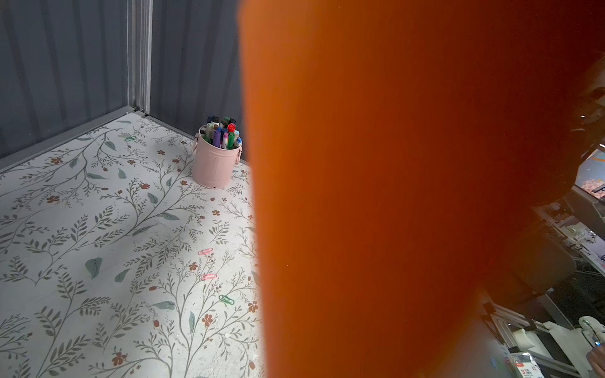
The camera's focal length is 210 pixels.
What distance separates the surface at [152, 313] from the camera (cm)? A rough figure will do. The camera is 31 cm from the surface at [152, 313].
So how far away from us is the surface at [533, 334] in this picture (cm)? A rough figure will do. Around 71 cm.
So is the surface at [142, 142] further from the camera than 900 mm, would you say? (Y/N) N
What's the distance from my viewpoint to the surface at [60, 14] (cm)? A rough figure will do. Roughly 38 cm.
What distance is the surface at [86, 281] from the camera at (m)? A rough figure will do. It's 0.30 m away.
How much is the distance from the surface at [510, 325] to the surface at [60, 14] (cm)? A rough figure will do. ~137 cm
